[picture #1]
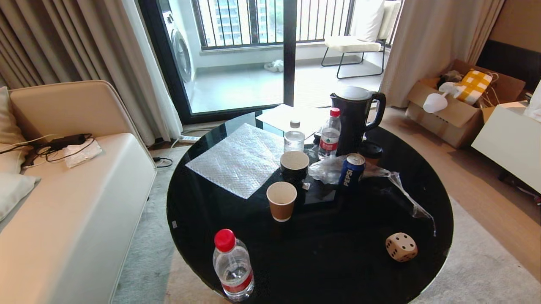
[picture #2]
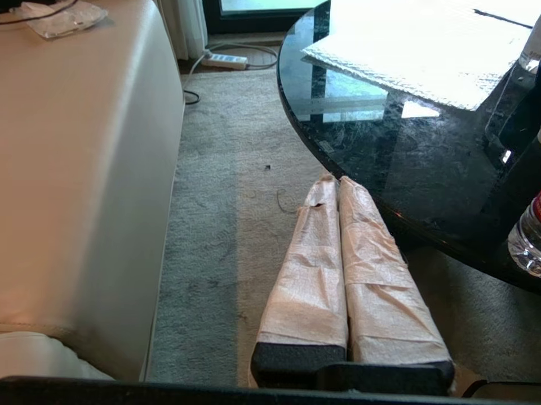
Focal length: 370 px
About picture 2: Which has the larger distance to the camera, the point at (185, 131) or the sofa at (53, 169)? point at (185, 131)
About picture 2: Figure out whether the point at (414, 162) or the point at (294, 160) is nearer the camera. point at (414, 162)
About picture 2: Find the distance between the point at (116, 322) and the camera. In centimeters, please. 46.0
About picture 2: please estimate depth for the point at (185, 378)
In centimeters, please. 71.5
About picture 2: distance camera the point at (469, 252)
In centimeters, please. 35.4
